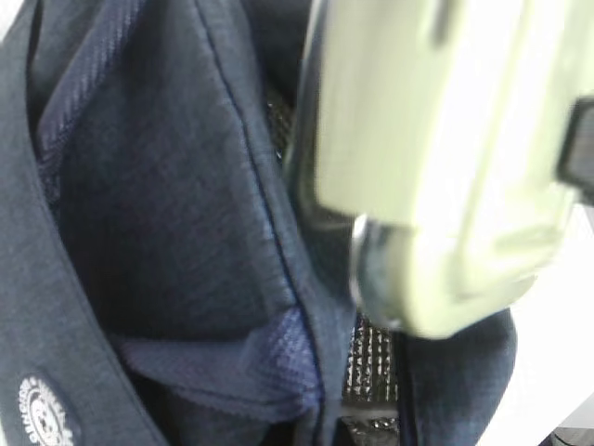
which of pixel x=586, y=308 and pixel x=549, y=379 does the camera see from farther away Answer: pixel x=586, y=308
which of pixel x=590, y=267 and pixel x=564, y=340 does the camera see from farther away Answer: pixel x=590, y=267
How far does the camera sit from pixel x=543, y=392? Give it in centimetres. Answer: ~45.7 cm
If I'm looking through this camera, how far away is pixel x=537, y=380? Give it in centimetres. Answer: ~46.0 cm
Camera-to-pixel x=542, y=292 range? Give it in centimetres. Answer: ~51.5 cm
